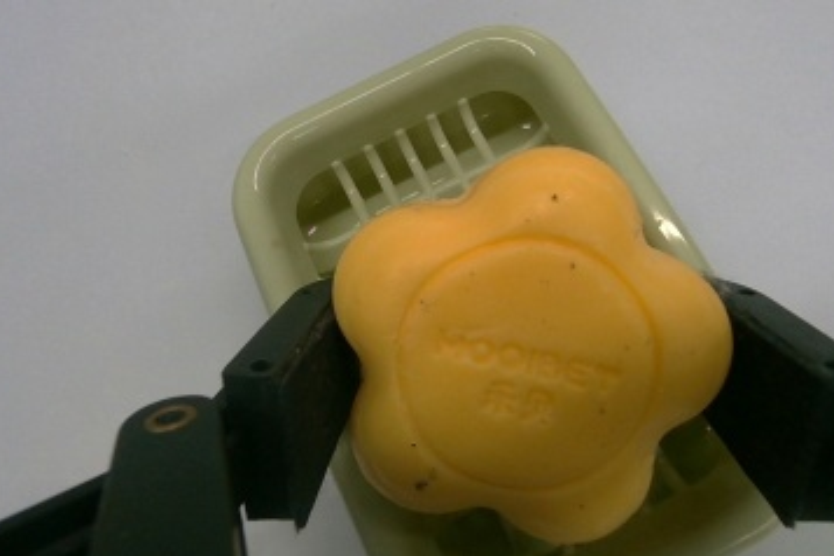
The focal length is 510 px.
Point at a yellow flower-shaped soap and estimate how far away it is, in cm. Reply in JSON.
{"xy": [538, 332], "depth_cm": 6.7}
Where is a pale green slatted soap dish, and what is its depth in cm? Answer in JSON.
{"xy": [395, 143], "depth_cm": 12.8}
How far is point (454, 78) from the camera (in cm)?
12.2
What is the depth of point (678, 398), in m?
0.070
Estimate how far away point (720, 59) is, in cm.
14.8
